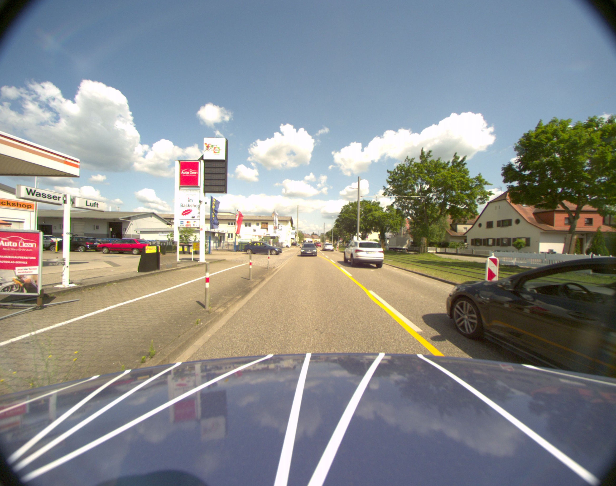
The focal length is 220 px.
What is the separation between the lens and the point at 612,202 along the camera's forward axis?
11352 millimetres

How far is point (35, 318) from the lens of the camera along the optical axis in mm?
4095

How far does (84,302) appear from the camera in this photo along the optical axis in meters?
5.13

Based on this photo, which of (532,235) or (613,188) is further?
(532,235)

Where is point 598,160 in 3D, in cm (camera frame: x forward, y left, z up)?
(1135, -1515, 444)

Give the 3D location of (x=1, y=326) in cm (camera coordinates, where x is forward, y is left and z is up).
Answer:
(361, 513, -135)

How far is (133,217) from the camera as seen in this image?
42593 mm

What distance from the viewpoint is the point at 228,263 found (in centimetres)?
1453

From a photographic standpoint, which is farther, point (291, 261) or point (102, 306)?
point (291, 261)

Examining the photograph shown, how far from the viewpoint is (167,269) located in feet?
35.9

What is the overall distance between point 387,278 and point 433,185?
920 inches

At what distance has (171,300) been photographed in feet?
18.3

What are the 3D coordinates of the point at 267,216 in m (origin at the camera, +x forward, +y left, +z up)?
(61.97, 12.02, 8.31)

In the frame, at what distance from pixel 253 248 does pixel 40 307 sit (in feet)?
62.3

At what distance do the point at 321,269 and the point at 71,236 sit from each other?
55.7 m

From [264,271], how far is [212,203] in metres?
14.3

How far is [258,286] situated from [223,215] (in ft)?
197

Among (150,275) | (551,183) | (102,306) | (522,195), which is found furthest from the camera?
(522,195)

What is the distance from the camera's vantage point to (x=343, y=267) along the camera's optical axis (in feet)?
43.0

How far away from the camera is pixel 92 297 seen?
5591mm

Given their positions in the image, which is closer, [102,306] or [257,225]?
[102,306]

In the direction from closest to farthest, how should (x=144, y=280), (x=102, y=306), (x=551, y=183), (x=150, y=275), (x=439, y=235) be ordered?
(x=102, y=306)
(x=144, y=280)
(x=150, y=275)
(x=551, y=183)
(x=439, y=235)

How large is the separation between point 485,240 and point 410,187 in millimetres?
17056
